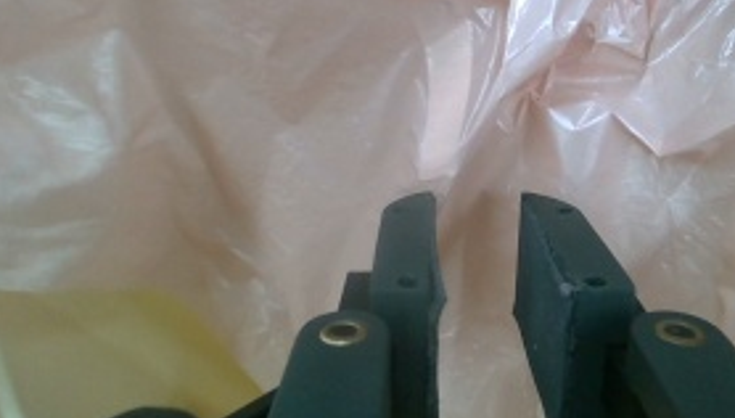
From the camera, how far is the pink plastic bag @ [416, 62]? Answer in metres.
Close to 0.162 m.

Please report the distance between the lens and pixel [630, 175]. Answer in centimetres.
Depth: 14.9 cm.

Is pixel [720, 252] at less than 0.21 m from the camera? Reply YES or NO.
YES

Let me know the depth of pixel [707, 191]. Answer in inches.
Roughly 5.6 in.

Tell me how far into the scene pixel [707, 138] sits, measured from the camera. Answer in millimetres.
It's about 137 mm away.

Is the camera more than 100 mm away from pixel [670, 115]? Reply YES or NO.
YES

